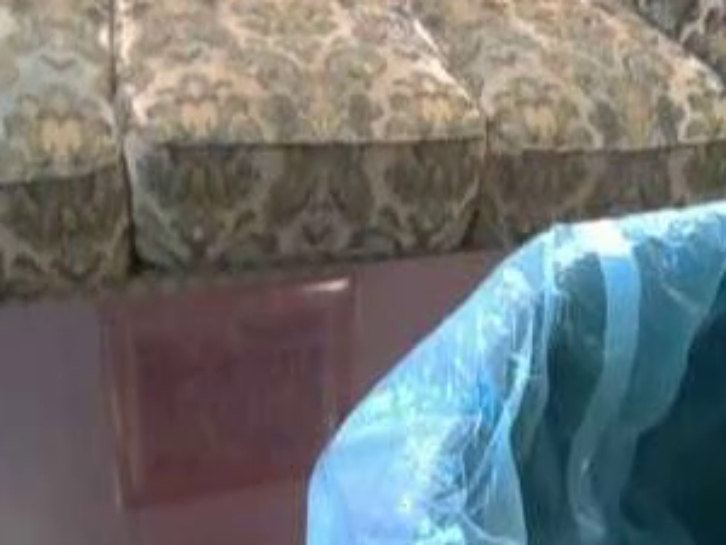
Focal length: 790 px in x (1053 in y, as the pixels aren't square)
**Question:** If I'm looking through this camera, how far away is the spot at (98,505) (inches)? Digits only.
**Answer:** 23.7

**Question:** Please report the distance between the lens and the spot at (8,398). Report lengths in inches. Digits only.
**Answer:** 26.6

**Question:** Is the distance from the camera to the spot at (482,59) greater than the distance to the spot at (54,456)? Yes or no?
**Answer:** yes

**Question:** Estimate how far from the lens the spot at (156,521) is. Report lengths in inches. Digits only.
**Answer:** 23.6

